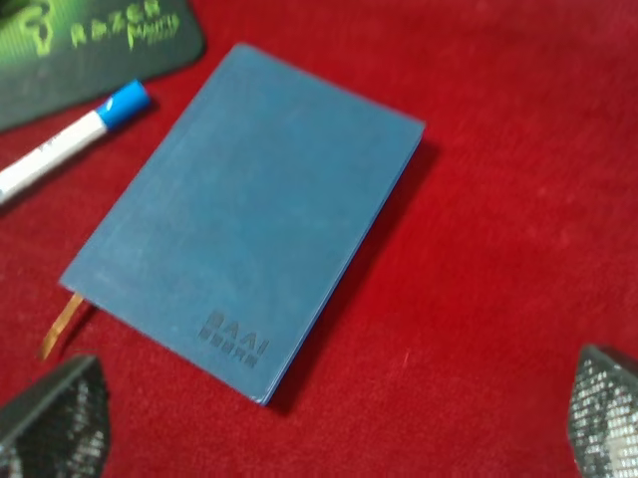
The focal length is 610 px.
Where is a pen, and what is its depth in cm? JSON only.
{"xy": [132, 99], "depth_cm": 43.6}
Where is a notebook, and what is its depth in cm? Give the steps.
Pixel: (220, 256)
Edges: (161, 344), (318, 77)
Size in pixels = √((318 - 161)² + (344 - 77)²) = 310 px
Real size ≈ 21.0 cm
Depth = focal length × real size / size in pixels = 610 × 21.0 / 310 = 41.3 cm
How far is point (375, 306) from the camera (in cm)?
38.9
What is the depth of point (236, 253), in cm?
38.7
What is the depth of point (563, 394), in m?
0.364
